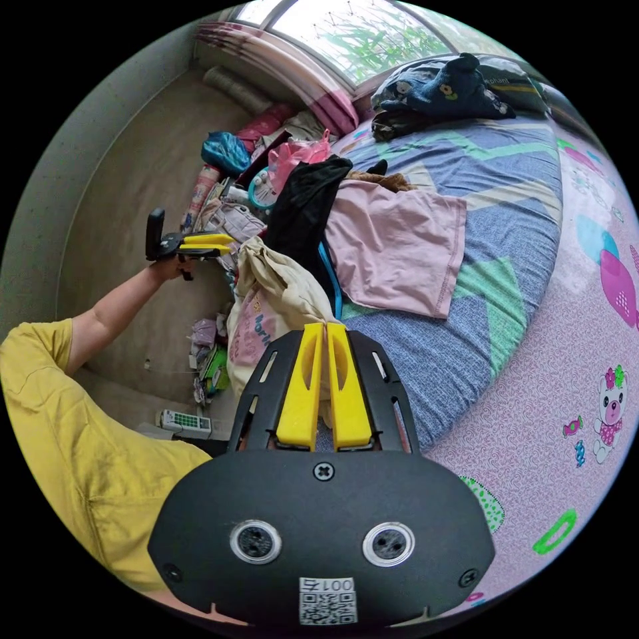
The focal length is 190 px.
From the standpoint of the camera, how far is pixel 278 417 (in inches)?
2.60

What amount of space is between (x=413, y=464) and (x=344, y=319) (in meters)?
0.36

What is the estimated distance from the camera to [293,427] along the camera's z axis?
0.06 m

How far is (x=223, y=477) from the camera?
0.133ft

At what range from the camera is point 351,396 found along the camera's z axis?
74mm

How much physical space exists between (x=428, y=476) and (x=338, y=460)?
0.03 meters

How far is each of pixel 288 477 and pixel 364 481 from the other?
0.02 metres

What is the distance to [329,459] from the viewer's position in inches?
1.87

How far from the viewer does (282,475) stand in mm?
43

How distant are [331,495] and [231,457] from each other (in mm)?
32

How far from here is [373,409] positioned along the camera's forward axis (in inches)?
2.66

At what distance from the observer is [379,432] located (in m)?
0.06

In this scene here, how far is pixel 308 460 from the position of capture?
0.05 meters

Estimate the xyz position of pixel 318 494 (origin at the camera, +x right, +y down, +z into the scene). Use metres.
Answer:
(-0.001, 0.045, 0.039)

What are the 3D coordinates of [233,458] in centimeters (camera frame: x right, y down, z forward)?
(-2.7, 4.1, 4.6)

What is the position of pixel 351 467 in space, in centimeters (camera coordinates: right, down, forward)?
(0.9, 4.1, 4.5)
